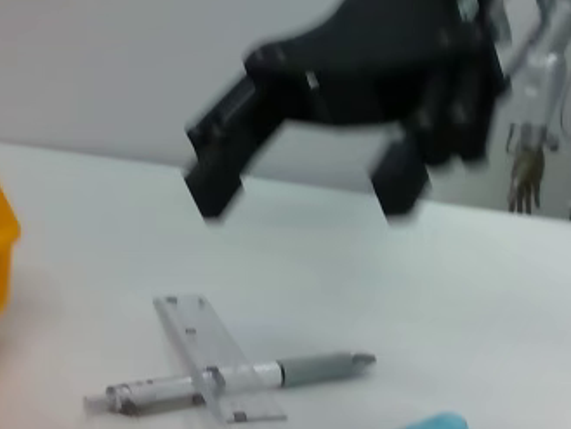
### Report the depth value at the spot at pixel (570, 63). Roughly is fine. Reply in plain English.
Looks like 88 inches.

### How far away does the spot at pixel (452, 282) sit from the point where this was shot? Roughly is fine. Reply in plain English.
Estimated at 26 inches.

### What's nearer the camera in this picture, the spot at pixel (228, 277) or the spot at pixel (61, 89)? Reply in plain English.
The spot at pixel (228, 277) is closest.

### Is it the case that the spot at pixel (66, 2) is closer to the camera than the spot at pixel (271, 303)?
No

